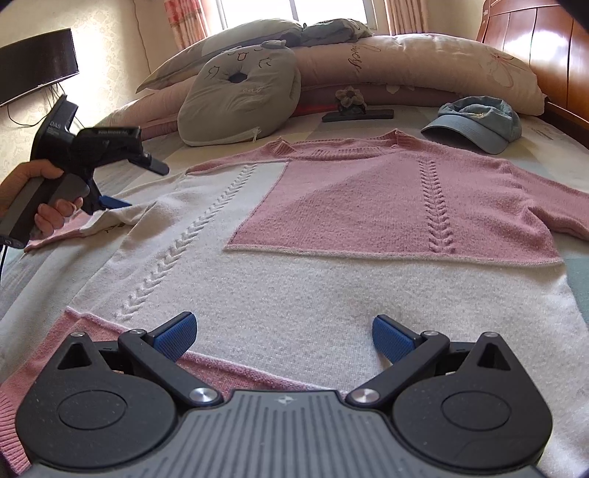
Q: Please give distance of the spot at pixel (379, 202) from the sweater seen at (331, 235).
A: roughly 6.5 centimeters
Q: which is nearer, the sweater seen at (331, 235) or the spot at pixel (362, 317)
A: the spot at pixel (362, 317)
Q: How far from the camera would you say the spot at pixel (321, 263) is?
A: roughly 19.6 centimeters
